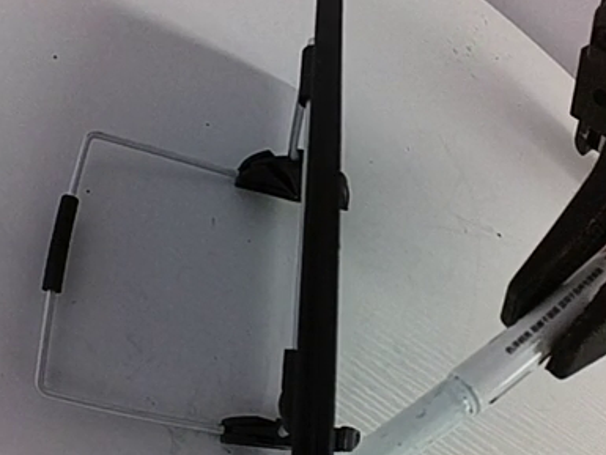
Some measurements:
- From where this photo was taken, how far away is the spot at pixel (419, 101) in meters? Tell me briefly.
- About 0.449 metres from the camera.
- From where this photo was taken, how far away is the spot at pixel (170, 290) in meters? Tell me briefly.
- About 0.288 metres from the camera.
- From where this photo was taken, how far away is the spot at pixel (126, 221) in meters? Tell me briefly.
- About 0.296 metres from the camera.
